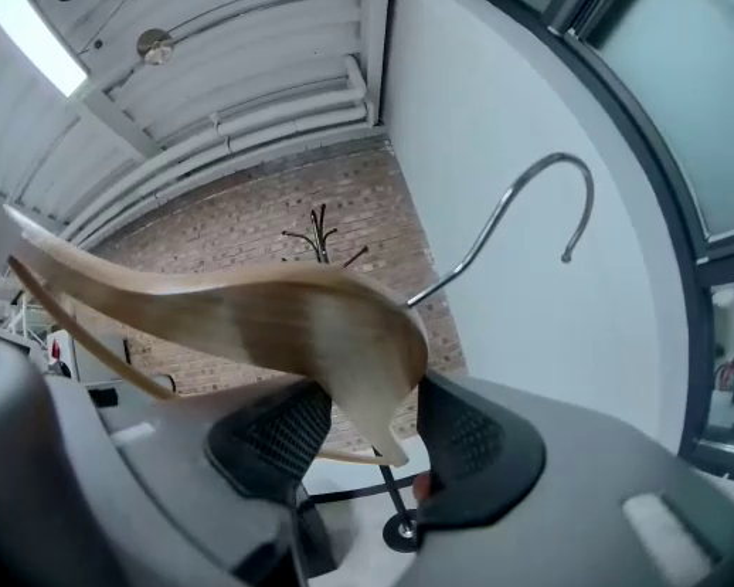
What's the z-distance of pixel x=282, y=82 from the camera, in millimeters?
Approximately 1038 mm.
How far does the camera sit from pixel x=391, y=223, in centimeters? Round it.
Roughly 136 cm from the viewpoint.
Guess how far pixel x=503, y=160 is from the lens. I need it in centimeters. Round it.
Maybe 49 cm.
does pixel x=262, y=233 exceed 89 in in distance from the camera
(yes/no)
no
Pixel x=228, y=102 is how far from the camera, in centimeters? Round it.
Its depth is about 104 cm.
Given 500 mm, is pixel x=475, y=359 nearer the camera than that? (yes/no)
no
